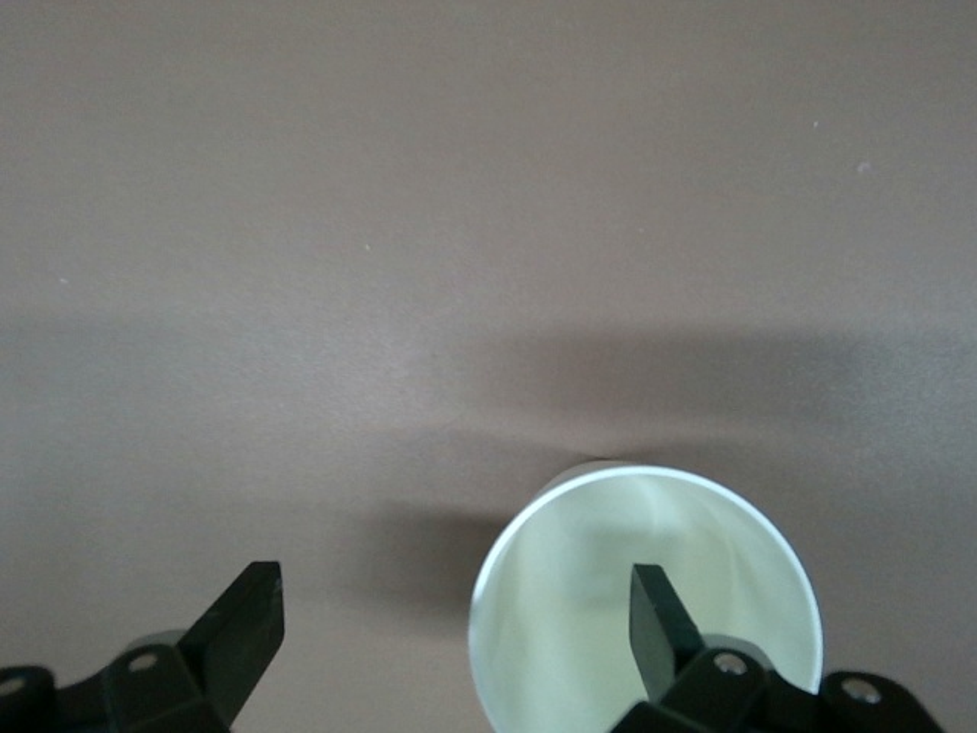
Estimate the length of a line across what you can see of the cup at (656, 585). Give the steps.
True size ≈ 8.9 cm
Edge pixels: (468, 623), (798, 558)
Size in the image = √((798 - 468)² + (623 - 558)²) = 336 px
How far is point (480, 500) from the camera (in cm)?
21.5
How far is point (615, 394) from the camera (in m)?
0.21
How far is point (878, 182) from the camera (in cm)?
20.3
